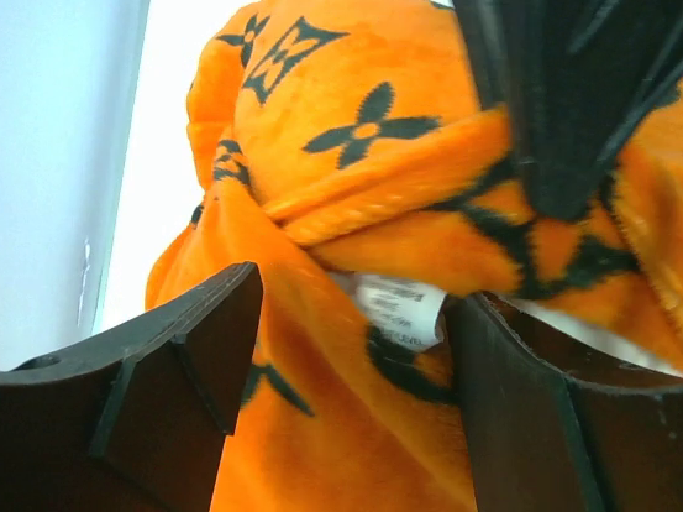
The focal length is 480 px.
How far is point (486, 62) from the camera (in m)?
0.099
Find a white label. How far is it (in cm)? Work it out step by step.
Position in the image: (402, 307)
Endpoints: (383, 333), (392, 278)
Size in the image = √((392 − 383)² + (333 − 278)²) = 56 px
Real size ≈ 1.4 cm
Distance from the camera = focal length × real size / size in the image = 480 × 1.4 / 56 = 12.0 cm
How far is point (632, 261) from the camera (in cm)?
10.7
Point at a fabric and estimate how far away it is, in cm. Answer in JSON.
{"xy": [399, 203], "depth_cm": 11.6}
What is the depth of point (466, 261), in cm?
11.5
